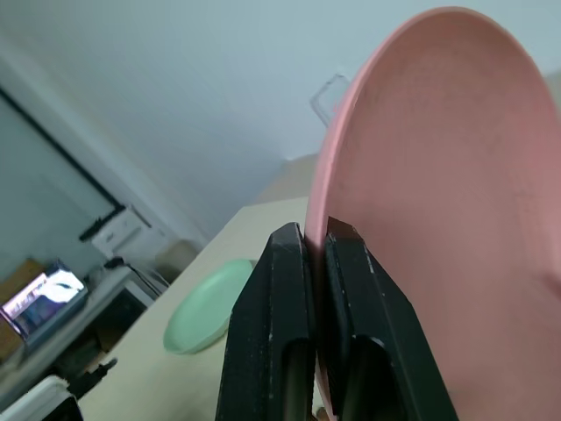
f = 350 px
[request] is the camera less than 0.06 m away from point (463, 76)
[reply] no
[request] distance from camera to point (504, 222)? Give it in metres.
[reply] Point (504, 222) sits about 0.17 m away.
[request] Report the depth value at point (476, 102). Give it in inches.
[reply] Its depth is about 6 in.
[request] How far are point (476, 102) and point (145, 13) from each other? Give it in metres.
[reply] Around 0.97 m, point to point.
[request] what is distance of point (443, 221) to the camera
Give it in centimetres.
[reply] It's about 15 cm away.
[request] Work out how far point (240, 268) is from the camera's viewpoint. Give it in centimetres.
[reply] The depth is 63 cm.
